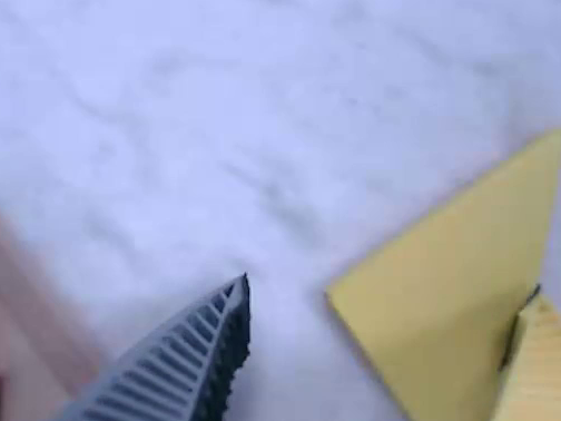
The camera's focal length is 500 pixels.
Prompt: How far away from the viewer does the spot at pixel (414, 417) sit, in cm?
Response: 12.5 cm.

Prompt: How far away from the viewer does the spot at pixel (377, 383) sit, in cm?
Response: 13.3 cm.

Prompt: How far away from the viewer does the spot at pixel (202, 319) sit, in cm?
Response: 10.8 cm.

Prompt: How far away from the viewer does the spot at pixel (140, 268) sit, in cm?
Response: 13.5 cm.

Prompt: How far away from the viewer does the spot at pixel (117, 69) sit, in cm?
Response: 13.2 cm.

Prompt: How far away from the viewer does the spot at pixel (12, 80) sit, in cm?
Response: 13.3 cm.

